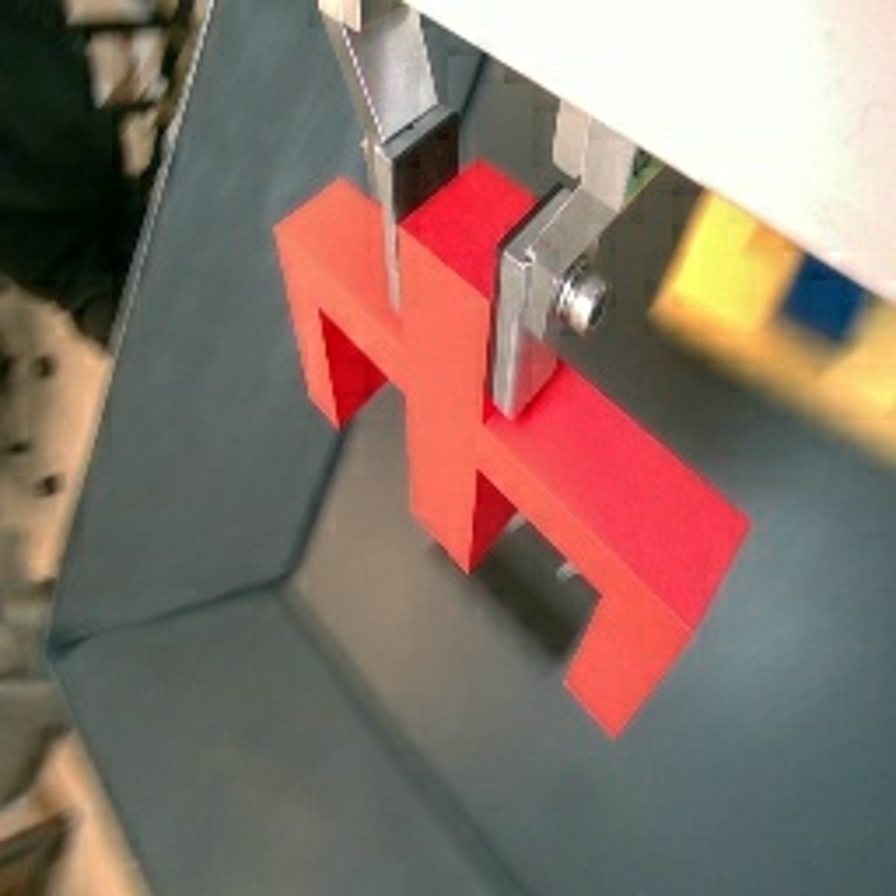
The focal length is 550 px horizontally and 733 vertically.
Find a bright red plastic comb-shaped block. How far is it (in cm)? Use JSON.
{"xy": [656, 540], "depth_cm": 13.1}
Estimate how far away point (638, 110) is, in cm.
7.4
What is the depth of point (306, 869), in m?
0.441
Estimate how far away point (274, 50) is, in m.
0.451
